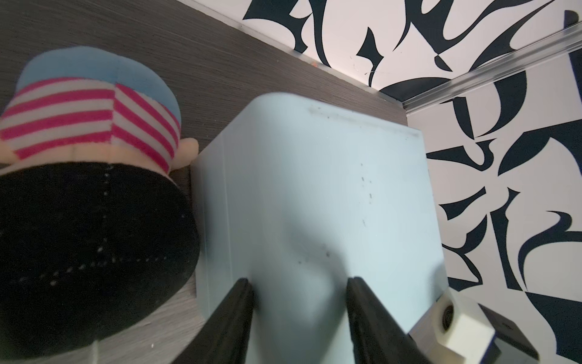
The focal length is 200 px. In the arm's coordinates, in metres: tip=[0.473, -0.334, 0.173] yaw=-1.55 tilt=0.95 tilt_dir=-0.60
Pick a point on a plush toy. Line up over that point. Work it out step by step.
Plush toy: at (94, 205)
Spot straight below the gripper: (295, 290)
Offset right in the image ≈ -0.079 m
Offset up in the image ≈ 0.037 m
Image right, in the arm's axes = (cos(yaw), sin(yaw)) = (cos(-1.55), sin(-1.55)) = (0.021, -1.000)
Image up, in the arm's axes = (-sin(yaw), cos(yaw)) = (1.000, 0.021)
Move = offset right * image right + offset up * image up = -0.079 * (0.021, -1.000) + 0.037 * (1.000, 0.021) = (0.035, 0.080) m
New position = tip + move = (0.473, -0.334) + (0.035, 0.080) = (0.508, -0.254) m
Length of the move = sqrt(0.035^2 + 0.080^2) = 0.087 m
Lined up before moving (within 0.02 m)? 0.087 >= 0.02, so no
